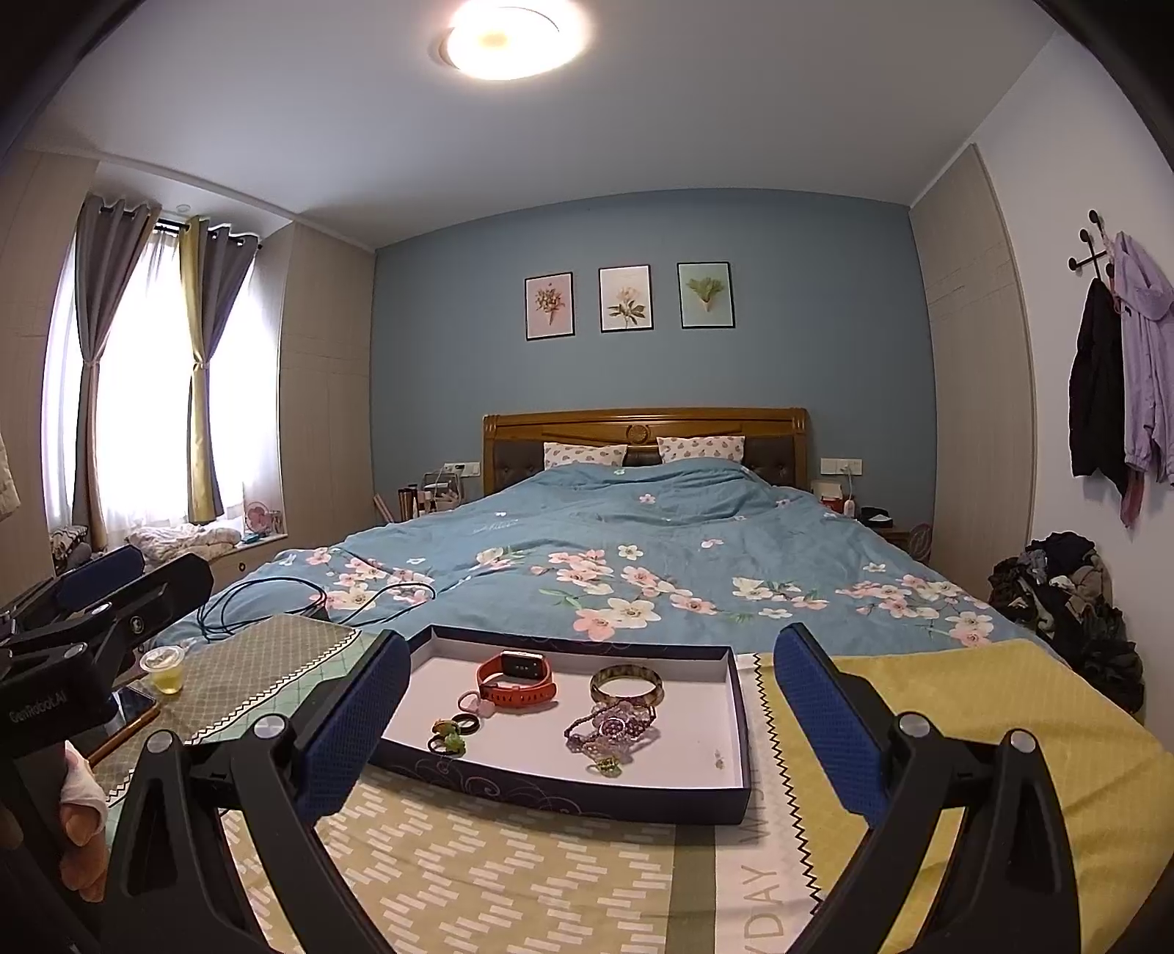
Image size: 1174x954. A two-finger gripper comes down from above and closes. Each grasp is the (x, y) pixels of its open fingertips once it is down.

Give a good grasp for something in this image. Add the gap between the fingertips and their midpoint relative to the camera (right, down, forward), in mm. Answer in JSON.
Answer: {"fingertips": [[508, 685], [519, 721]], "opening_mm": 56, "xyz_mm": [-63, 160, 344]}

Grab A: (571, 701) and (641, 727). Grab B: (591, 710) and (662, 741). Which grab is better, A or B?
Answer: B

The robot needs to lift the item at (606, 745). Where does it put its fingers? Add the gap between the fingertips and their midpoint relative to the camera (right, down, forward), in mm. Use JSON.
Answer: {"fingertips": [[574, 749], [660, 713]], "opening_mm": 77, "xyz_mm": [22, 164, 304]}

